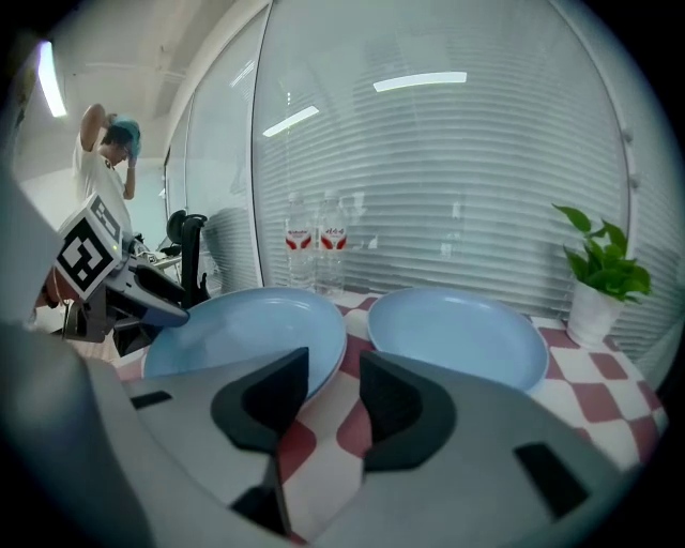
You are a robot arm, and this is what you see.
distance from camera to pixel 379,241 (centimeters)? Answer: 36.5 cm
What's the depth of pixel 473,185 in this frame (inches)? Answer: 9.1 in
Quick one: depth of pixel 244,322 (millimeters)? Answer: 197 mm
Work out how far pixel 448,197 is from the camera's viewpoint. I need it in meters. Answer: 0.264 m
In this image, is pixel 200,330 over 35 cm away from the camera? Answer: no
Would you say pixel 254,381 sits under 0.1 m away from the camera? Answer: yes
